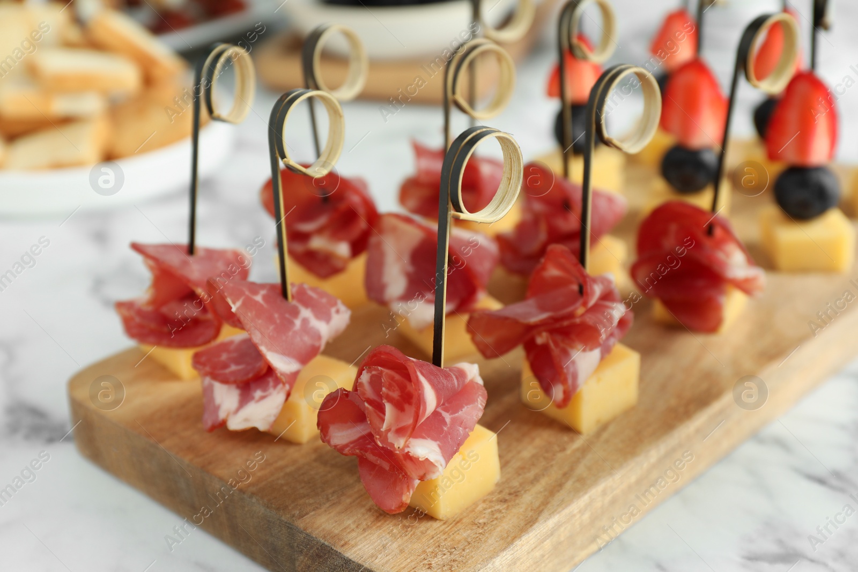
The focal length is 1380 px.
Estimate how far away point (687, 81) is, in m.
0.409
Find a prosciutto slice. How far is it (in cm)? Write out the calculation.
Pixel: (401, 421)
Edges: (350, 455), (477, 366)
Span in the image = sqrt((477 - 350)^2 + (455 - 366)^2) = 155 px
Actual span ≈ 3.3 cm
Depth = focal length * actual span / span in the image = 1380 * 3.3 / 155 = 29.4 cm
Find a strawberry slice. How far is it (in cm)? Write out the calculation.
Pixel: (803, 124)
Edges: (796, 165), (812, 71)
Span in the image = sqrt((812 - 796)^2 + (165 - 71)^2) = 95 px
Actual span ≈ 2.7 cm
Depth = focal length * actual span / span in the image = 1380 * 2.7 / 95 = 39.2 cm
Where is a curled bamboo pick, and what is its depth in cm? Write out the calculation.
Pixel: (461, 213)
Edges: (433, 362), (493, 128)
Span in the image = sqrt((493 - 433)^2 + (362 - 128)^2) = 242 px
Actual span ≈ 5.0 cm
Depth = focal length * actual span / span in the image = 1380 * 5.0 / 242 = 28.5 cm
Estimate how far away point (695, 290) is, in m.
0.368
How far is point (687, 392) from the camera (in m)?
0.346
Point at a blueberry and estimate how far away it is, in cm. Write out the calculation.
Pixel: (806, 191)
Edges: (775, 194), (839, 188)
Span in the image = sqrt((839 - 775)^2 + (194 - 188)^2) = 64 px
Actual span ≈ 1.9 cm
Depth = focal length * actual span / span in the image = 1380 * 1.9 / 64 = 41.0 cm
